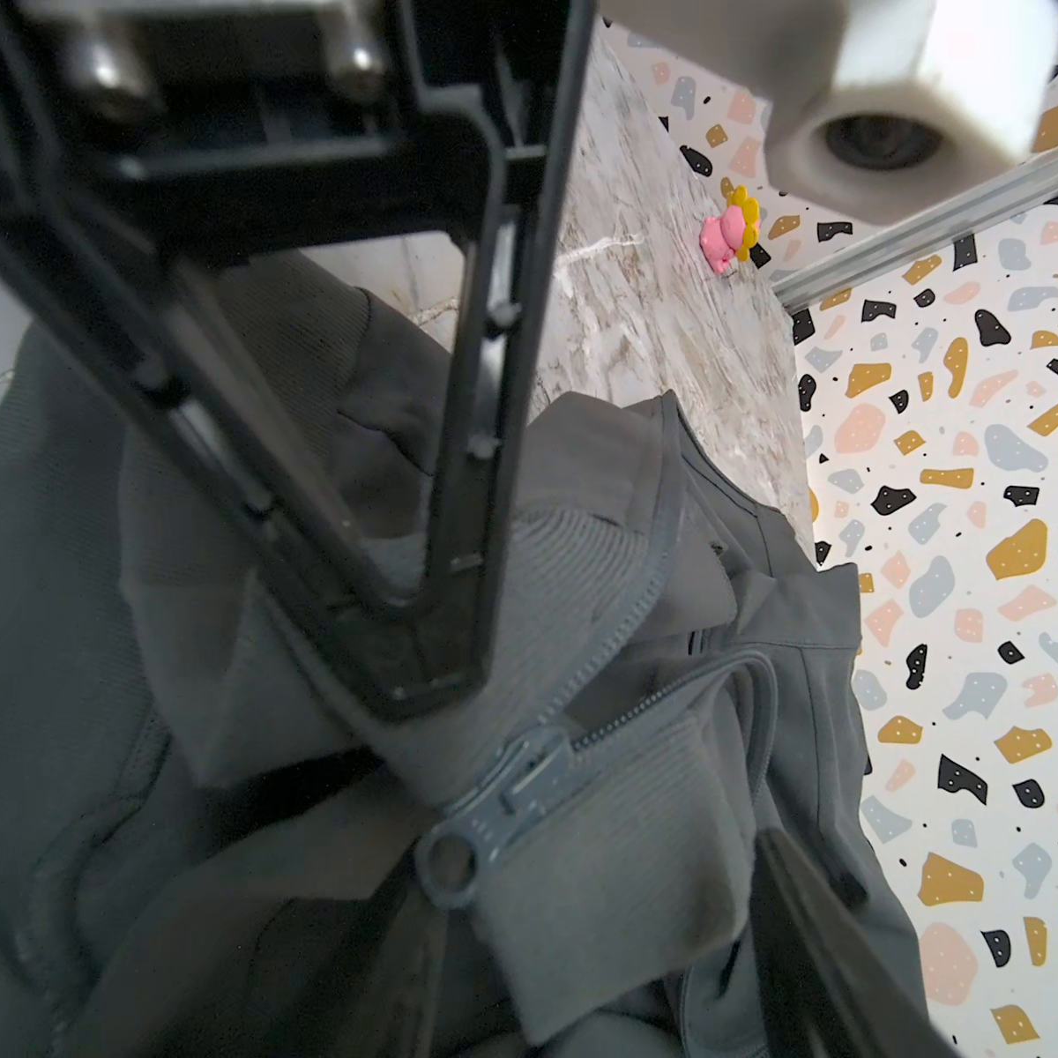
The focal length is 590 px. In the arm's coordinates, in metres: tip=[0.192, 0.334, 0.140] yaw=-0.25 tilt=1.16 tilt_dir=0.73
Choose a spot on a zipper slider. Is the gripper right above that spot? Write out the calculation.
Zipper slider: at (482, 813)
Spot straight below the gripper: (246, 836)
Offset right in the image ~ -0.018 m, ignoring height (the point only appears right of the landing spot because of the viewpoint)
Offset up in the image ~ 0.008 m
Image right, in the arm's axes = (cos(yaw), sin(yaw)) = (cos(-0.25), sin(-0.25)) = (0.969, -0.247)
Image up, in the arm's axes = (-sin(yaw), cos(yaw)) = (0.247, 0.969)
Move = offset right * image right + offset up * image up = -0.018 * (0.969, -0.247) + 0.008 * (0.247, 0.969) = (-0.015, 0.012) m
Target = tip + move = (0.192, 0.334) + (-0.015, 0.012) = (0.177, 0.346) m
Length of the move = sqrt((-0.015)**2 + 0.012**2) = 0.019 m
Lined up (within 0.02 m)? 0.019 < 0.02, so yes
